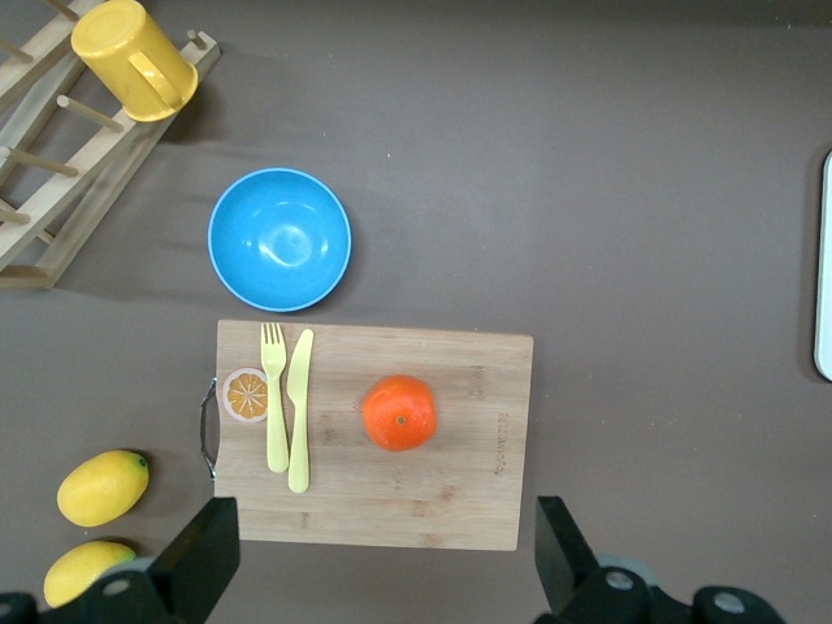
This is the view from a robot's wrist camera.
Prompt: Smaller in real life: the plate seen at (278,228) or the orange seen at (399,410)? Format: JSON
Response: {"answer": "orange"}

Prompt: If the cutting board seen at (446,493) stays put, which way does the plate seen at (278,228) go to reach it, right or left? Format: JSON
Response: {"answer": "right"}

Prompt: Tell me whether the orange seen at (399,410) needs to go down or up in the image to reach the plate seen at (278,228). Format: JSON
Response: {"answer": "up"}

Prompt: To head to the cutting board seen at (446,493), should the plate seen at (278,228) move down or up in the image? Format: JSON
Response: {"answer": "down"}

